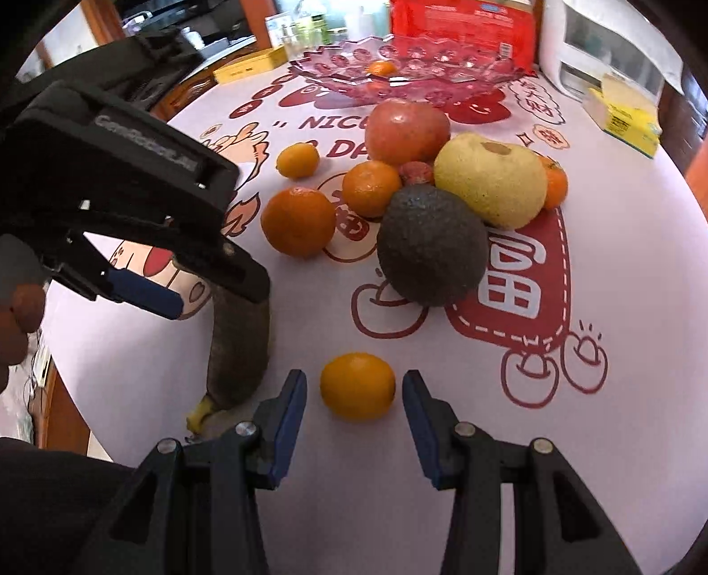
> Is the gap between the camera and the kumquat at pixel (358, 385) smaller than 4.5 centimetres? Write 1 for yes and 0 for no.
0
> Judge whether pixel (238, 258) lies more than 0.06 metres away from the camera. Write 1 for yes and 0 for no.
1
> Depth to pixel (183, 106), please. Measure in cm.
About 101.2 centimetres.
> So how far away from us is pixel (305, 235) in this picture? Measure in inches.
About 6.2 inches.
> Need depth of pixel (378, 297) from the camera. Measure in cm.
About 16.0 centimetres.
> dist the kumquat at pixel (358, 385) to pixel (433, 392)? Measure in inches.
About 1.8 inches.
